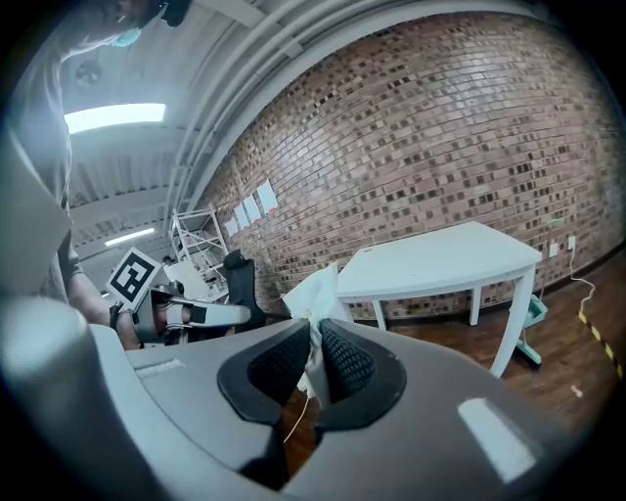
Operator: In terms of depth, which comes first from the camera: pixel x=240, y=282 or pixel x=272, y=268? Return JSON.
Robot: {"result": "pixel x=240, y=282"}
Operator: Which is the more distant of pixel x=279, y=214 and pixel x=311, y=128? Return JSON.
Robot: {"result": "pixel x=279, y=214"}
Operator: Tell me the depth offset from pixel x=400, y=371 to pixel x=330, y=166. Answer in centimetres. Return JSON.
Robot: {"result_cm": 98}
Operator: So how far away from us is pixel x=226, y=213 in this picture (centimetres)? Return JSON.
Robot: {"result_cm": 192}
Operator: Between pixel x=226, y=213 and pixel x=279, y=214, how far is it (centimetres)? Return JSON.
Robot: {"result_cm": 108}
